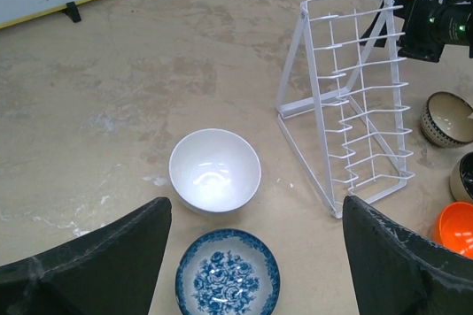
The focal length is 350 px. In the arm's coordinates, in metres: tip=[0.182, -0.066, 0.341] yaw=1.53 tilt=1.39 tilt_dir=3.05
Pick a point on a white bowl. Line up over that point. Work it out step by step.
White bowl: at (214, 168)
Spot straight below the gripper: (198, 299)
Offset right in the image ~ 0.003 m
Offset up in the image ~ 0.166 m
Image right, in the arm's axes = (cos(yaw), sin(yaw)) = (cos(1.53), sin(1.53)) = (0.041, 0.999)
Image up, in the arm's axes = (-sin(yaw), cos(yaw)) = (-0.999, 0.041)
Move = offset right * image right + offset up * image up = 0.003 * (0.041, 0.999) + 0.166 * (-0.999, 0.041) = (-0.166, 0.010) m
Goal = tip + move = (0.182, -0.066) + (-0.166, 0.010) = (0.016, -0.056) m
Distance to move = sqrt((-0.166)**2 + 0.010**2) = 0.166 m
Lined up before moving (within 0.02 m)? 0.166 >= 0.02, so no
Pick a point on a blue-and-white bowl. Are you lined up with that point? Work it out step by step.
Blue-and-white bowl: at (228, 281)
Spot straight below the gripper: (198, 299)
Offset right in the image ~ 0.036 m
Offset up in the image ~ 0.023 m
Image right, in the arm's axes = (cos(yaw), sin(yaw)) = (cos(1.53), sin(1.53)) = (0.041, 0.999)
Image up, in the arm's axes = (-sin(yaw), cos(yaw)) = (-0.999, 0.041)
Move = offset right * image right + offset up * image up = 0.036 * (0.041, 0.999) + 0.023 * (-0.999, 0.041) = (-0.022, 0.037) m
Goal = tip + move = (0.182, -0.066) + (-0.022, 0.037) = (0.160, -0.029) m
Distance to move = sqrt((-0.022)**2 + 0.037**2) = 0.043 m
Lined up (within 0.02 m)? 0.043 >= 0.02, so no
